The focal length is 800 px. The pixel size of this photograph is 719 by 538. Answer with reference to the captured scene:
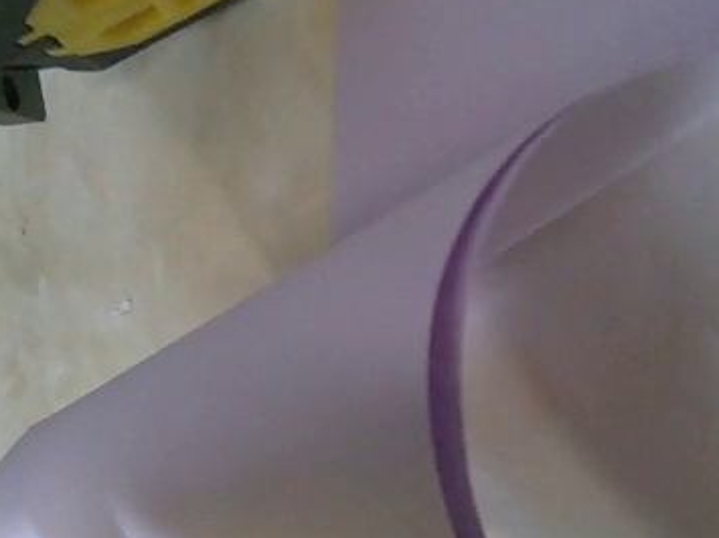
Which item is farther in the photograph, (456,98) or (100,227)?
(100,227)

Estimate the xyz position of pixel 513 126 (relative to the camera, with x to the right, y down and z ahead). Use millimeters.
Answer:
(22, -20, 113)

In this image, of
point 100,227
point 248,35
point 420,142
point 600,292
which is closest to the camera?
point 600,292

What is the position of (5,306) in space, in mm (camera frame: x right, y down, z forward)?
(-102, 11, 241)

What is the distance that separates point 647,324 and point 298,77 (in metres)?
0.08

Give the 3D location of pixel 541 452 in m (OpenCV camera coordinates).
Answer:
(0.026, 0.026, 0.110)

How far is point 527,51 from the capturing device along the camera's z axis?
112 millimetres

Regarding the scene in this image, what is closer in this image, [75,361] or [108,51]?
[108,51]

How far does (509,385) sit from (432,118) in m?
0.04

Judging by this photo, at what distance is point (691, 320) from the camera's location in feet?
0.31

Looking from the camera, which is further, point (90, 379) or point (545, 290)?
point (90, 379)

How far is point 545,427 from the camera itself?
0.11 m

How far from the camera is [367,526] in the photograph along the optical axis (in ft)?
0.33

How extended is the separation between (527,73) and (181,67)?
0.286 feet

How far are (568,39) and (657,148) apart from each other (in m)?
0.02

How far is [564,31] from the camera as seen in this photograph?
0.352 ft

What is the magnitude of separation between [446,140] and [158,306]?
0.09 metres

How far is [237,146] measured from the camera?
160 mm

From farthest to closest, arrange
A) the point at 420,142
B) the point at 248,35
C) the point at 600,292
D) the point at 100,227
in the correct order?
the point at 100,227
the point at 248,35
the point at 420,142
the point at 600,292

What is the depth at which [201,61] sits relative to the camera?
6.63 inches

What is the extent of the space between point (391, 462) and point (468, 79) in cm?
5.7

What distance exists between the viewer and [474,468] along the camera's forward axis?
11.8 centimetres

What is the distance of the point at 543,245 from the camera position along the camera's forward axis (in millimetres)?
109
